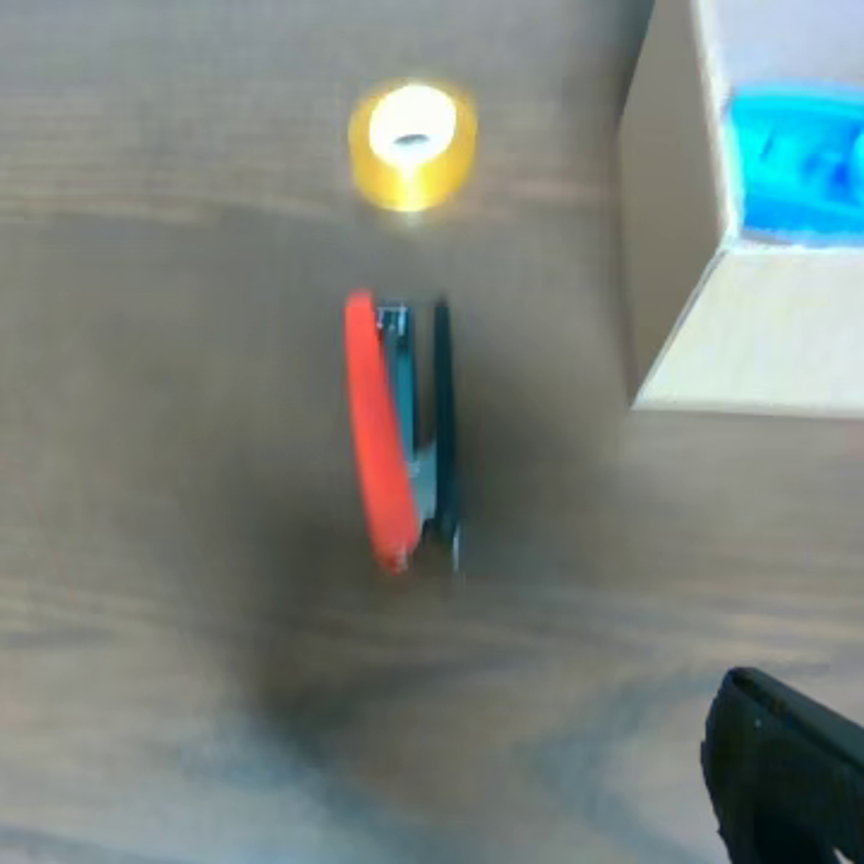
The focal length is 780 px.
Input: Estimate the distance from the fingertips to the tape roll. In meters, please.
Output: 0.289
